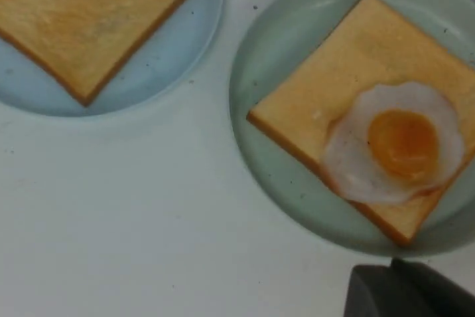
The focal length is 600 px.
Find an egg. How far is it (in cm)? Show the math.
Location: (395, 143)
Opposite edges: (322, 171), (457, 116)
Size in the image = sqrt((457 - 322)^2 + (171 - 116)^2) = 146 px
Real size: about 8.6 cm
Distance = focal length * real size / size in the image = 600 * 8.6 / 146 = 35.3 cm
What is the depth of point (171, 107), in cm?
37.3
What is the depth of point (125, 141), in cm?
36.5
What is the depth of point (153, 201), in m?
0.353
